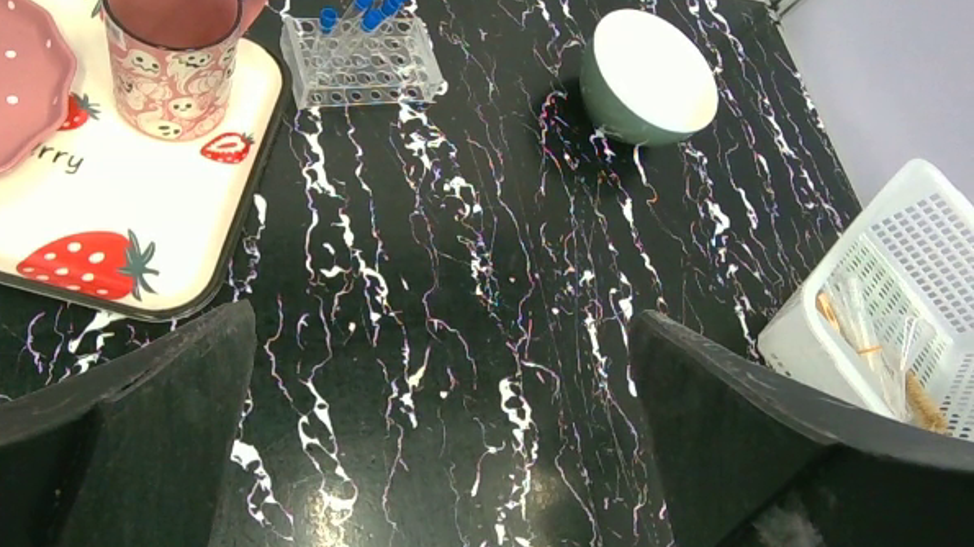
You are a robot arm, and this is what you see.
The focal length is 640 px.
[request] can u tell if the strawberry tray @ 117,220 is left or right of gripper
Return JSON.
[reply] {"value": "left"}
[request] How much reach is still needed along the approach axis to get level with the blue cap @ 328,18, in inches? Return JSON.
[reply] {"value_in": 14.9}
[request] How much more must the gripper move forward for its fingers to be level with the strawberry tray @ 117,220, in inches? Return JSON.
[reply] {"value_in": 8.9}
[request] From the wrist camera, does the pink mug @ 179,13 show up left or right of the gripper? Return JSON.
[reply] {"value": "left"}
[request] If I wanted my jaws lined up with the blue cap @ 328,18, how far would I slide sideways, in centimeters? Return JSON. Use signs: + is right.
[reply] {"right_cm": -10.0}
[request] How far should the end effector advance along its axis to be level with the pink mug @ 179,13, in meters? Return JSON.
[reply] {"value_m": 0.337}
